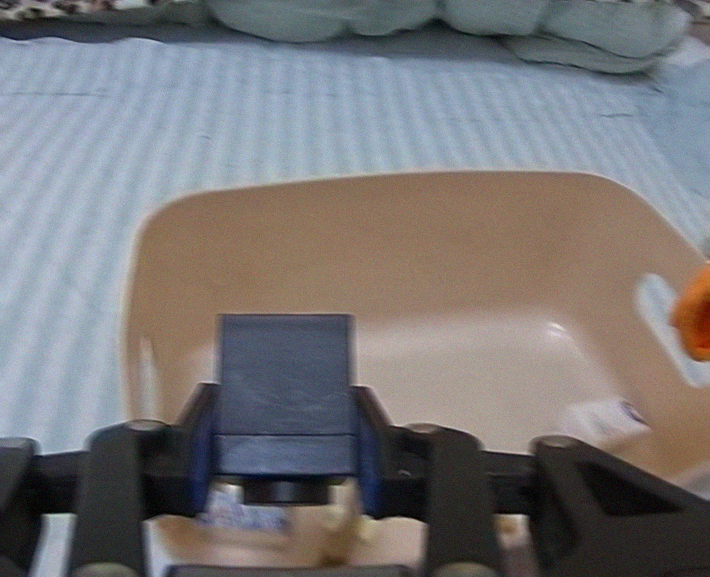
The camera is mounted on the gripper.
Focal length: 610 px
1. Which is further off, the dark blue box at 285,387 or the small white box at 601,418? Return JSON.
{"value": "small white box"}
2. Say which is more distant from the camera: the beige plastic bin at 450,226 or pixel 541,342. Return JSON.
{"value": "pixel 541,342"}
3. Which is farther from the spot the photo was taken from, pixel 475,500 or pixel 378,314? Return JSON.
{"value": "pixel 378,314"}
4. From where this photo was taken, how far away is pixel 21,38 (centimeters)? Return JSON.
{"value_cm": 62.4}
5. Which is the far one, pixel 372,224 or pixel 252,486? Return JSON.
{"value": "pixel 372,224"}
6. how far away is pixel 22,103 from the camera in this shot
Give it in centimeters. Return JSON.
{"value_cm": 53.4}
